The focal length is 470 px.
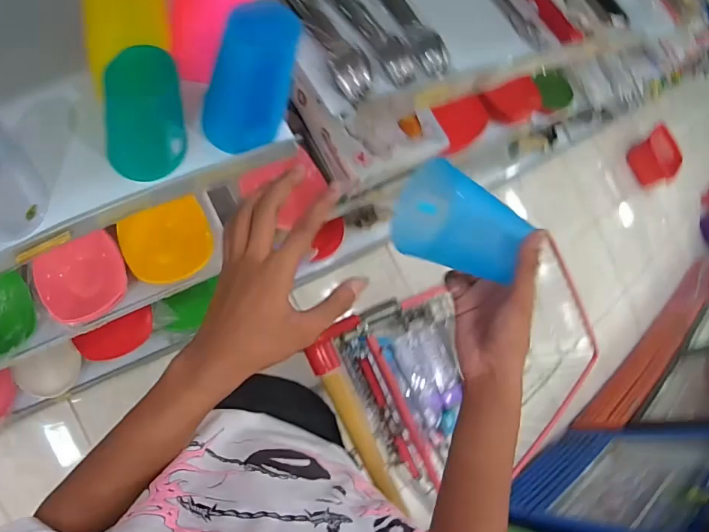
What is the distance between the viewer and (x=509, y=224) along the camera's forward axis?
359 mm

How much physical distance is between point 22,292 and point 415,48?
727mm

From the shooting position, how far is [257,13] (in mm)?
290

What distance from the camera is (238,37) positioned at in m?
0.30

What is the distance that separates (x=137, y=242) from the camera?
74.4cm

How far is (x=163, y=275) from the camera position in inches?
29.74

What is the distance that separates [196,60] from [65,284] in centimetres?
47.2

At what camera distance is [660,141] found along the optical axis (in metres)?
2.32

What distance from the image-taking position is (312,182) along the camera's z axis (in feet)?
2.90

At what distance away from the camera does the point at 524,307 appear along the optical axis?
360mm

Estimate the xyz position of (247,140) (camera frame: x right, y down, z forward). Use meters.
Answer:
(-0.094, -0.113, 0.397)

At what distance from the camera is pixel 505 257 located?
365 millimetres

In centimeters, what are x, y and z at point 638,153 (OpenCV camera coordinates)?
(164.8, -61.0, 222.5)

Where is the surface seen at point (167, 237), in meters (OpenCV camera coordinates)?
(-0.334, -0.051, 0.783)
